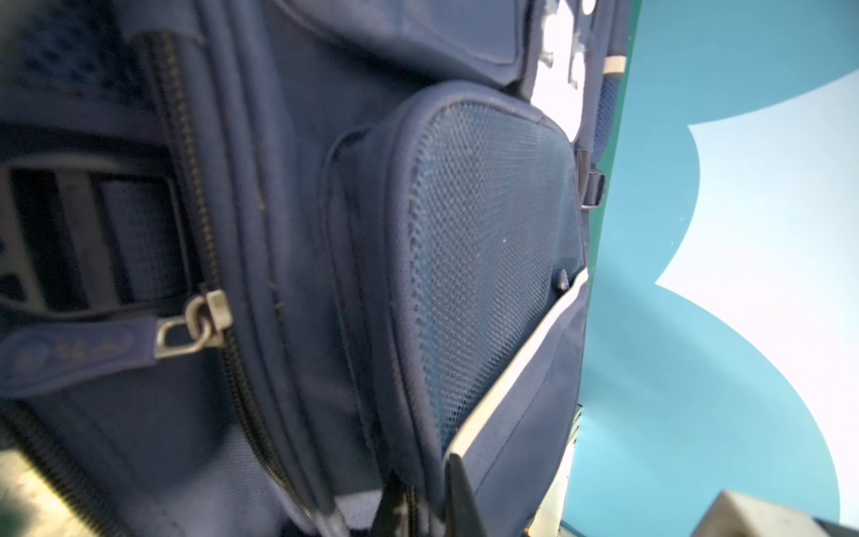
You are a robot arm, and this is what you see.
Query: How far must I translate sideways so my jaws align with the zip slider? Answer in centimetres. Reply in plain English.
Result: Roughly 5 cm to the left.
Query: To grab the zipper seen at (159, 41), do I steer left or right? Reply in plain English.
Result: left
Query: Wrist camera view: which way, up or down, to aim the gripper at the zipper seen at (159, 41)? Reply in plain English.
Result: Nudge it up.
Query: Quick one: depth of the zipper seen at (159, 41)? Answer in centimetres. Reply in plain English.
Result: 5 cm.
